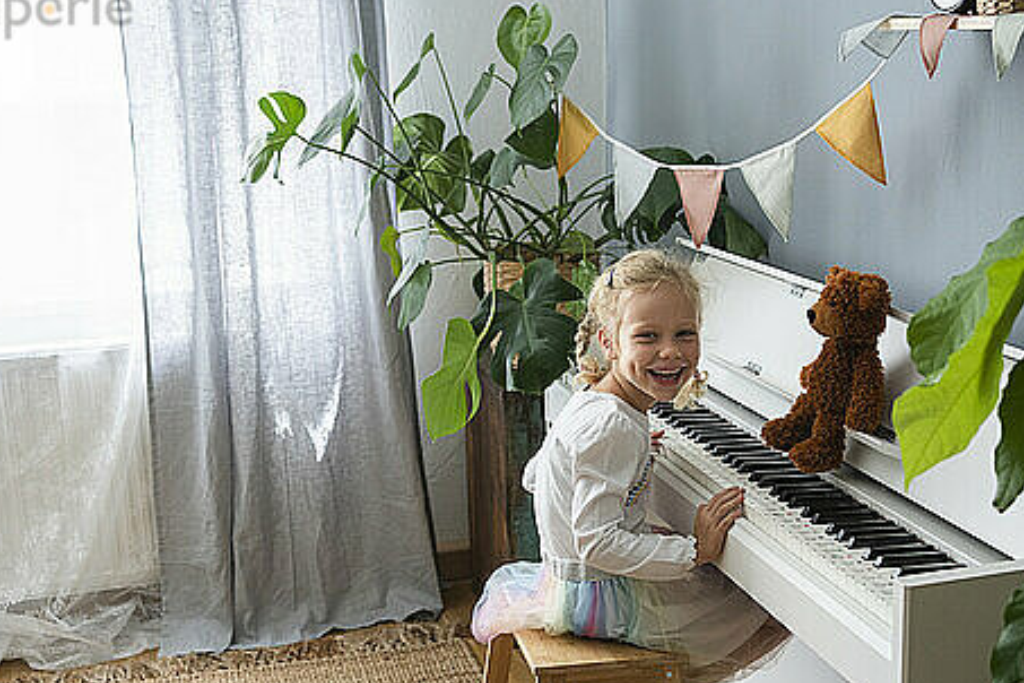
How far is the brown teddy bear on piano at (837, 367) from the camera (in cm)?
221.1
